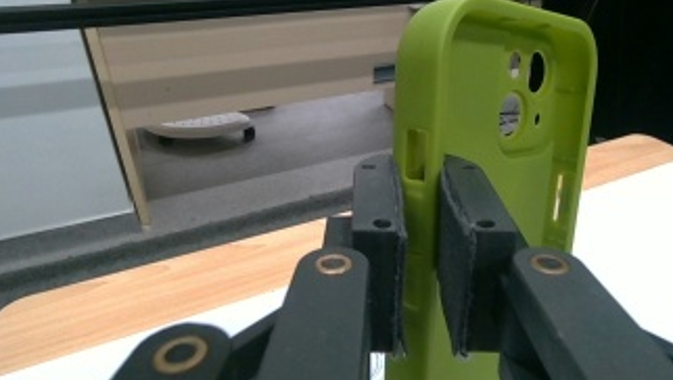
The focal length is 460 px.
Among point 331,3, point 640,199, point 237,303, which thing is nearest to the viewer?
point 237,303

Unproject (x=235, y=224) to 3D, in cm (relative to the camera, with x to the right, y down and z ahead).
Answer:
(-31.4, 10.6, 145.3)

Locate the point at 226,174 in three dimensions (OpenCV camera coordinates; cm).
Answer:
(-39.9, -5.9, 169.7)

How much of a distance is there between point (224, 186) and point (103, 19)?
83.6cm

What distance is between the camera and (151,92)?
4.184 feet

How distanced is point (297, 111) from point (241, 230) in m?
0.87

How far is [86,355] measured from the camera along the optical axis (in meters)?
0.32

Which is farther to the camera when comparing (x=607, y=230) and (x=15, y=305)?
(x=607, y=230)

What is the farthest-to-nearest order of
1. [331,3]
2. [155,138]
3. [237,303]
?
[155,138], [331,3], [237,303]

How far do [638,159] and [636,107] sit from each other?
104.6 centimetres

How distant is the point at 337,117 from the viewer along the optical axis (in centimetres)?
207.8

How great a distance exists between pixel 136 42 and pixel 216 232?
0.58m

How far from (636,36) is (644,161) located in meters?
0.99

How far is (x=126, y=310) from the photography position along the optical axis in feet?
1.25

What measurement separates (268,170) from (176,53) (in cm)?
58.5

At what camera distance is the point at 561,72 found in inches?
5.04

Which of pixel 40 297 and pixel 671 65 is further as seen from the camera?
pixel 671 65

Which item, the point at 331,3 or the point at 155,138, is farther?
the point at 155,138

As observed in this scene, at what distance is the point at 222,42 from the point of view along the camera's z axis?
127.0 centimetres

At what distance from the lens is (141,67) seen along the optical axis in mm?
1228

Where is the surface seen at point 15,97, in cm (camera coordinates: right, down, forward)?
(-76.5, -22.4, 112.5)

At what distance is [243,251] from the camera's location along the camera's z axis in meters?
0.43

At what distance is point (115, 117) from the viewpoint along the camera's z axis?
1.26m
